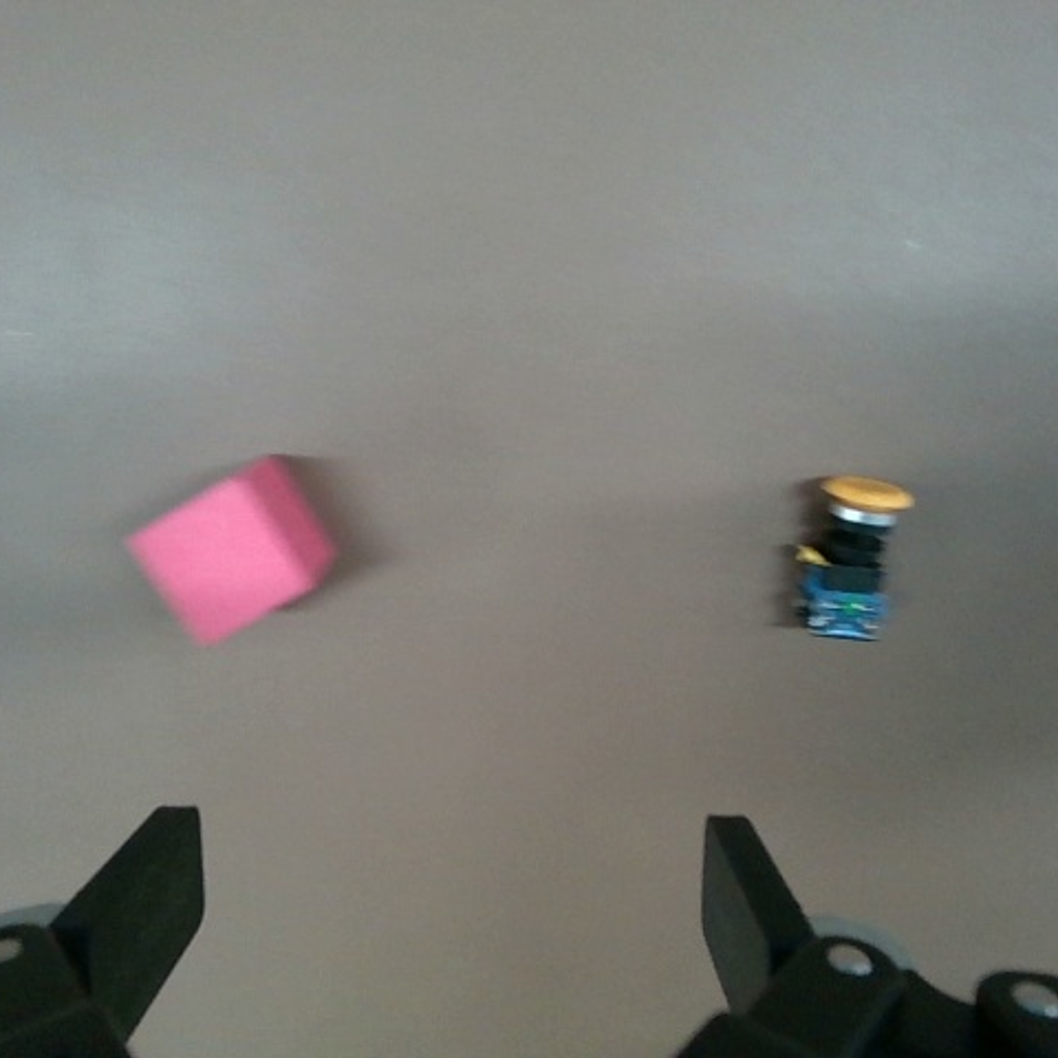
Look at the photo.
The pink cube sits 0.378 m from the camera.
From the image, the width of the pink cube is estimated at 0.083 m.
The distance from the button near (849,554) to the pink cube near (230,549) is 0.293 m.
